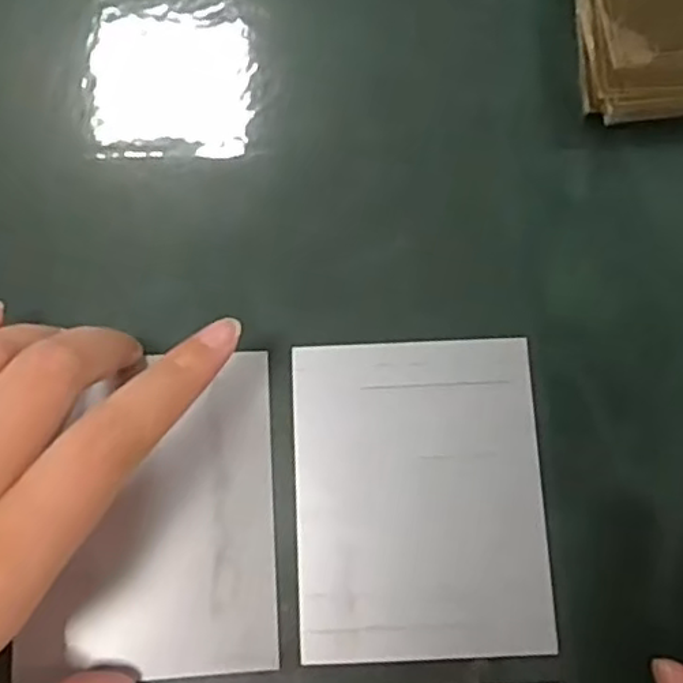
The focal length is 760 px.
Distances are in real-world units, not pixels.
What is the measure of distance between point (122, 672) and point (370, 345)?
12.6 centimetres

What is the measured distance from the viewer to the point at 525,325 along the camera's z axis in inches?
10.28

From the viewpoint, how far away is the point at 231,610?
0.808 ft

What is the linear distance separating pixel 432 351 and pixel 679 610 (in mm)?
112

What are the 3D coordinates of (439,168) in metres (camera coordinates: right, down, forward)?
(0.035, -0.062, 0.271)

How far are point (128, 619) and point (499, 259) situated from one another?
0.169 metres

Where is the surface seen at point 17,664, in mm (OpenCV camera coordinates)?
(-98, 97, 234)

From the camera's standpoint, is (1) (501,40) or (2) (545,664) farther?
(1) (501,40)

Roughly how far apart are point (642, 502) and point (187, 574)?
149mm

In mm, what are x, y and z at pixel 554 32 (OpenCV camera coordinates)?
(80, -116, 281)

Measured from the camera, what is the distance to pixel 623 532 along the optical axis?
253mm

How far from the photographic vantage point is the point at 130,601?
0.800 feet

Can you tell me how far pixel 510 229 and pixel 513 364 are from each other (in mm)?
47

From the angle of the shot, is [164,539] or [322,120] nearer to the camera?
[164,539]

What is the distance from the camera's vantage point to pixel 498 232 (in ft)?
0.874

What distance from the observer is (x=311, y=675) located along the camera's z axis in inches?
9.53

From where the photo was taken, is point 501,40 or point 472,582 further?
point 501,40

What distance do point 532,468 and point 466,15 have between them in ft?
0.554

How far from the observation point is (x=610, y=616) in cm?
24.7

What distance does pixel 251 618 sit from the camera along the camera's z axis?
0.245m

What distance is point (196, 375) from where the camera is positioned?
8.25 inches
